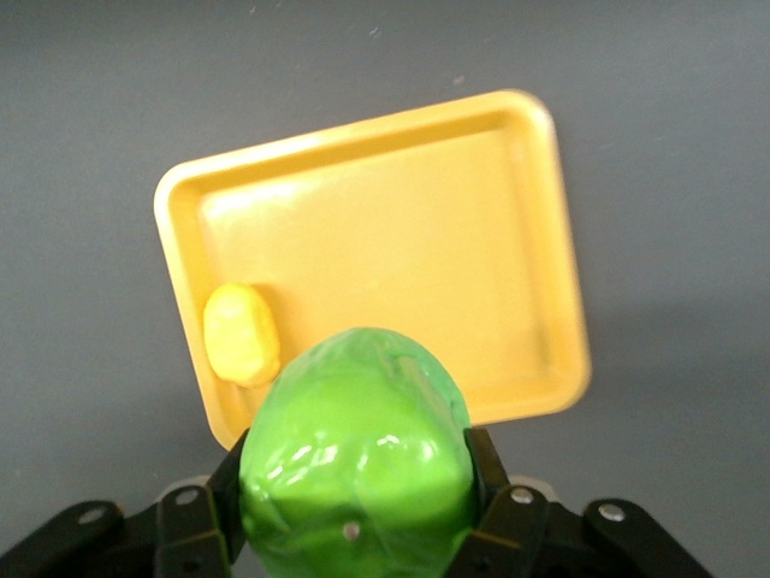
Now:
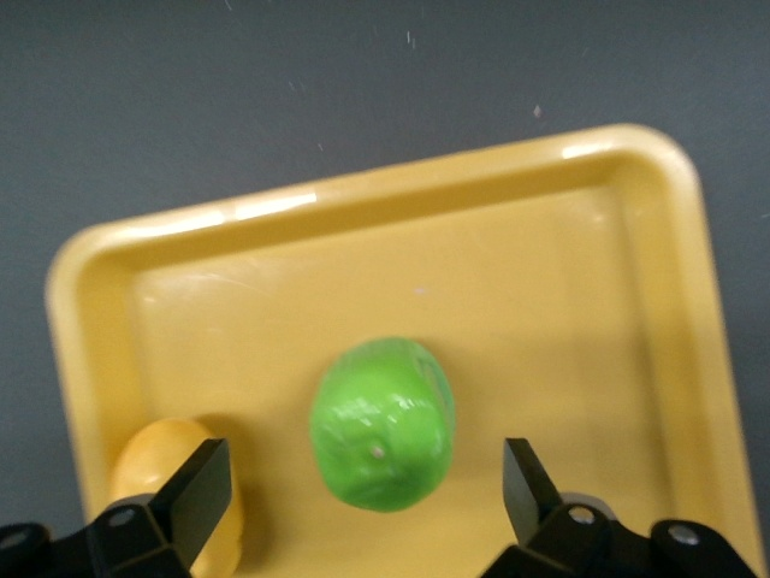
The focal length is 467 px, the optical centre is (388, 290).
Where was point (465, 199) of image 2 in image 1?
[411, 141]
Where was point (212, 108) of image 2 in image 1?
[245, 84]
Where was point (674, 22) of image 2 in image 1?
[547, 17]
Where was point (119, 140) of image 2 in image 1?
[185, 107]
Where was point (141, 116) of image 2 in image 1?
[198, 90]
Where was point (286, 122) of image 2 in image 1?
[295, 92]
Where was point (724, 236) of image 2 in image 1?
[577, 160]
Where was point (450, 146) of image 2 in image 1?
[402, 105]
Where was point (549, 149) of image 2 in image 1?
[463, 108]
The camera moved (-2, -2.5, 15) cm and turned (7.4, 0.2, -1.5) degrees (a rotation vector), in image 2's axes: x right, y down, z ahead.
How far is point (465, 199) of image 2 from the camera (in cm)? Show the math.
In image 1: (411, 141)
Lens distortion: small
Corrected for the turn = (411, 141) rotated by (-7.4, -0.2, 1.5) degrees = (412, 206)
Parallax in x = 412 - 465 = -53 px
Pixels from centre = 412 - 388 = 24 px
Depth = (focal length × move right - pixels from centre × move ahead) / parallax = (467 × (-2) - 24 × 15) / (-53) = (-934 - 360) / (-53) = -1294 / (-53) = 24.4 cm
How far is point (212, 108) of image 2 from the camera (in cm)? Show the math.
In image 1: (245, 84)
Lens distortion: small
Corrected for the turn = (245, 84) rotated by (-7.4, -0.2, 1.5) degrees = (254, 149)
Parallax in x = 254 - 212 = 42 px
Pixels from centre = 254 - 388 = -134 px
Depth = (focal length × move right - pixels from centre × move ahead) / parallax = (467 × (-2) - (-134) × 15) / 42 = (-934 - (-2010)) / 42 = 1076 / 42 = 25.6 cm
